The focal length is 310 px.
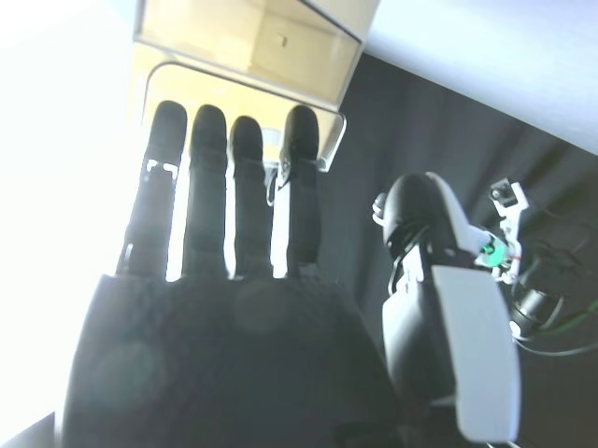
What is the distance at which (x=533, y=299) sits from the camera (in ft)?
1.640

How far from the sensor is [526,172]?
0.766m

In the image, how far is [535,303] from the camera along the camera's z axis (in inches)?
19.70

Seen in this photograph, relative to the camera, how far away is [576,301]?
0.495 meters

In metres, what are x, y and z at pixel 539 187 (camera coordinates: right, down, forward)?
(0.576, -0.150, 0.763)

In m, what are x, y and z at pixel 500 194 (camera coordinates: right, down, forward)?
(0.295, -0.081, 0.475)

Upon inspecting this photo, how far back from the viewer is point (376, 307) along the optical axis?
106.0 centimetres

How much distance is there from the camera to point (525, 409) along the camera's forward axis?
0.994 meters

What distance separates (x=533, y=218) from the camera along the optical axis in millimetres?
789

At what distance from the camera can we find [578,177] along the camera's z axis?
2.382ft

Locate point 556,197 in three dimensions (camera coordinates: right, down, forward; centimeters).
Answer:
(61.4, -12.3, 75.7)

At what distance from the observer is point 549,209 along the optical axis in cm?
77.1
